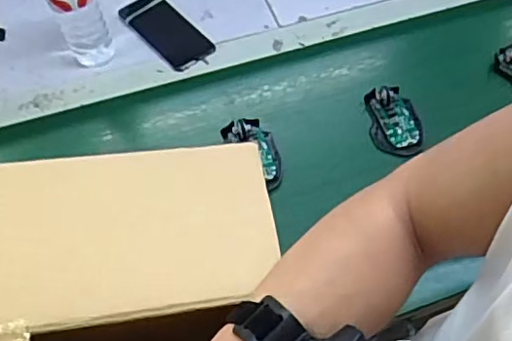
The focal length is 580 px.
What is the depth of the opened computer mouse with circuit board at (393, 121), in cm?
82.9
